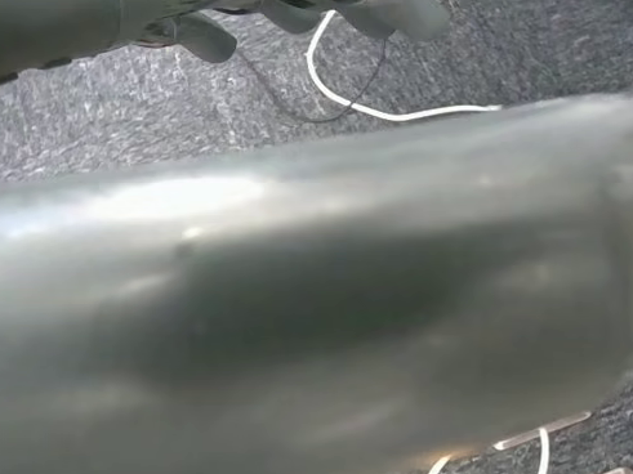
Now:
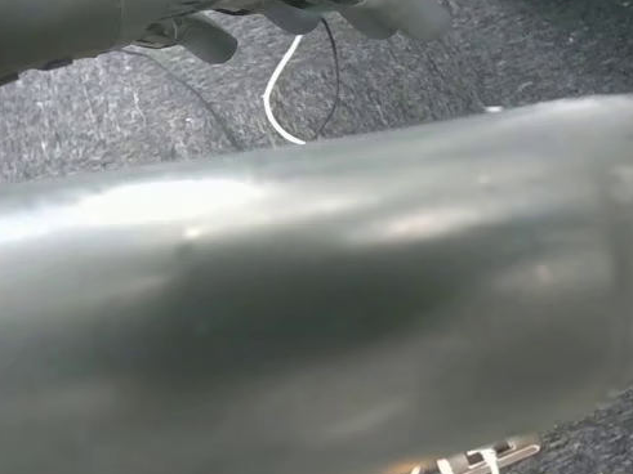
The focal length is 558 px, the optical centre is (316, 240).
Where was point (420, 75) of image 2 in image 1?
[470, 30]
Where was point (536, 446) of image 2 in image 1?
[587, 412]
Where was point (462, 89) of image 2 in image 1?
[513, 45]
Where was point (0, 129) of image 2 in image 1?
[44, 91]
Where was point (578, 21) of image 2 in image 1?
out of view
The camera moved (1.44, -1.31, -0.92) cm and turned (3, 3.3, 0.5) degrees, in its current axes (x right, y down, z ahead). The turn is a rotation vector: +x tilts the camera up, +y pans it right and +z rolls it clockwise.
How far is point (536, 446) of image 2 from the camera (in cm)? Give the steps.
Same point in image 1: (587, 412)
Lens distortion: small
Corrected for the turn = (587, 412) rotated by (-3, -3.3, -0.5) degrees = (554, 437)
Disparity in x = 554 − 536 = 18 px
Pixels from centre = 554 − 316 = 238 px
Depth = (focal length × move right − pixels from centre × move ahead) ÷ disparity = (558 × 1.44 − 238 × (-0.92)) ÷ 18 = (803.52 − (-218.96)) ÷ 18 = 1022.48 ÷ 18 = 56.8 cm
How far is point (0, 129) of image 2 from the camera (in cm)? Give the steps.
Same point in image 1: (44, 91)
Lens distortion: small
Corrected for the turn = (44, 91) rotated by (-3, -3.3, -0.5) degrees = (6, 120)
Disparity in y = 120 − 129 = -9 px, too small to triangulate
Estimated depth ≈ 88.2 cm
